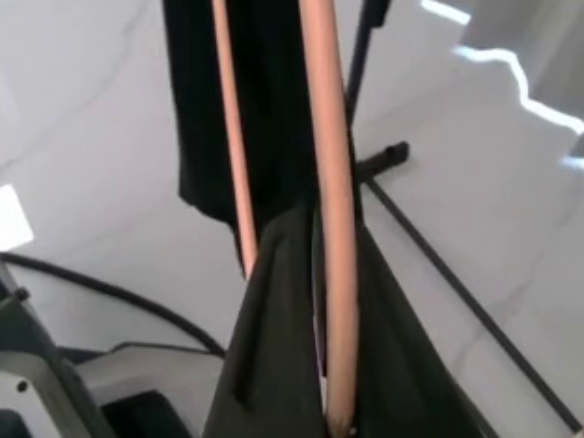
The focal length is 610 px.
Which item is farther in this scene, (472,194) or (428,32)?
(428,32)

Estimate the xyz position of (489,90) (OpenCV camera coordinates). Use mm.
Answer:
(491, -319, 1535)

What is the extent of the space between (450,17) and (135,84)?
0.856 metres

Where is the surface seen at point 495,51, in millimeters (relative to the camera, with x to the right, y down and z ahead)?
(521, -431, 1589)

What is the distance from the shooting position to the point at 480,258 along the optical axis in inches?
50.76

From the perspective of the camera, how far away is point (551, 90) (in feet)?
4.875

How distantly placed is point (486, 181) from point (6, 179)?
3.501ft

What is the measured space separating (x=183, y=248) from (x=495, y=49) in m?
0.960

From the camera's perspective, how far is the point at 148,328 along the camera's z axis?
3.745 feet

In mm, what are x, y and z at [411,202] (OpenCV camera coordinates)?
(263, -36, 1351)

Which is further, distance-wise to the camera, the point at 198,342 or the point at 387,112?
the point at 387,112

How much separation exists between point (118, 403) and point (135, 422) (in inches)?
1.49

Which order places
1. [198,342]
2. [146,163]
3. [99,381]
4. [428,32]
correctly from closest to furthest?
[99,381] < [198,342] < [146,163] < [428,32]

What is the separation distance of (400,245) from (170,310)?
49.8cm

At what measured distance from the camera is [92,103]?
56.17 inches

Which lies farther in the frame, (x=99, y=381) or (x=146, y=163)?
(x=146, y=163)

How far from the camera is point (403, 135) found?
4.749ft

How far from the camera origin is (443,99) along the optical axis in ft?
4.962

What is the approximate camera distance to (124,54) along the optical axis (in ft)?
4.979

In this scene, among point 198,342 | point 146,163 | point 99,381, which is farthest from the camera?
point 146,163

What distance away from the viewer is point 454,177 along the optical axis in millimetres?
1392

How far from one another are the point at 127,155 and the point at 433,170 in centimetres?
69.7

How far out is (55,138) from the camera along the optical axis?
1357 mm
